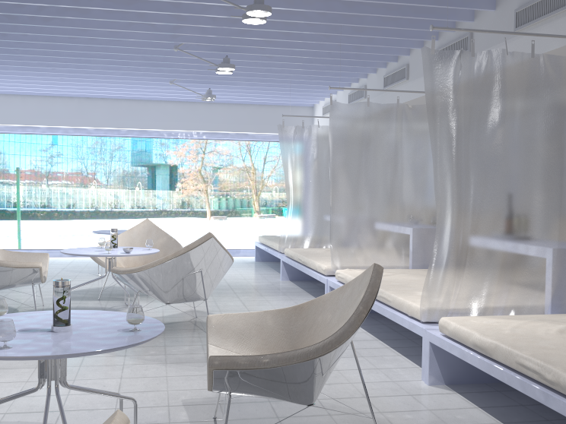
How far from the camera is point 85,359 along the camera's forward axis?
13.7ft

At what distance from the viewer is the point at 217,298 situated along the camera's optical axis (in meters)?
6.65

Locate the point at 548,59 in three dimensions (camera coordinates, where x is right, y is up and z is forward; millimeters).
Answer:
(1510, 868, 3842)

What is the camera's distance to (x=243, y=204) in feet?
41.3

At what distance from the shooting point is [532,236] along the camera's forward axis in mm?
3872

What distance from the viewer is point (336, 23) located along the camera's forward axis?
5595 mm

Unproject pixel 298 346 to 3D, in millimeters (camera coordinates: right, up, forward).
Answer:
(71, -611, 3062)

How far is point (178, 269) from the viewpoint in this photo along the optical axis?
4869mm

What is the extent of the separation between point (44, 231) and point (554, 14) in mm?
9821

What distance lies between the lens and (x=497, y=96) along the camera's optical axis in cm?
375

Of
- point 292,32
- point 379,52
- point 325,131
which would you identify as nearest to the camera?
point 292,32

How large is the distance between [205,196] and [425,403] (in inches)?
371

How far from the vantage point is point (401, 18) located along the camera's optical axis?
5692mm

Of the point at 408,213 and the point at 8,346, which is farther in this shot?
the point at 408,213

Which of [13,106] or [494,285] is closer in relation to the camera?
[494,285]

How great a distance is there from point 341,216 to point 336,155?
1.78 feet

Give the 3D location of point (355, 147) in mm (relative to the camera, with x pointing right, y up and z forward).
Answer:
(639, 565, 5935)

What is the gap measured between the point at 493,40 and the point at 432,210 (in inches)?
64.0

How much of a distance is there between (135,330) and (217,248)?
2.48 meters

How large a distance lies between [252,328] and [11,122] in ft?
26.9

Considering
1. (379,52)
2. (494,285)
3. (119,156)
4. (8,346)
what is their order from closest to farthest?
1. (8,346)
2. (494,285)
3. (379,52)
4. (119,156)

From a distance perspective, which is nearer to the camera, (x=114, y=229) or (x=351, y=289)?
(x=351, y=289)

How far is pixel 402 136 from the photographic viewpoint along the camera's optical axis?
600 cm
